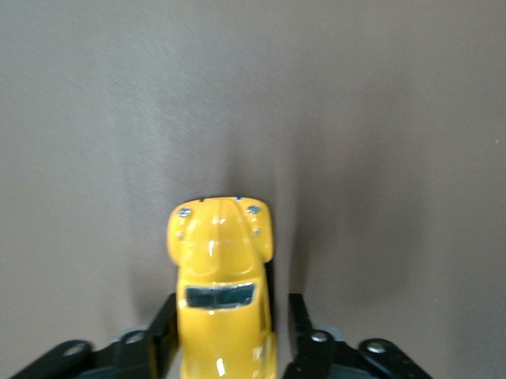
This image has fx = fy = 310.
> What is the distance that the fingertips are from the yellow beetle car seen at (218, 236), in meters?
About 0.058 m
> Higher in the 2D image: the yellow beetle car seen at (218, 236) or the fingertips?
The yellow beetle car seen at (218, 236)
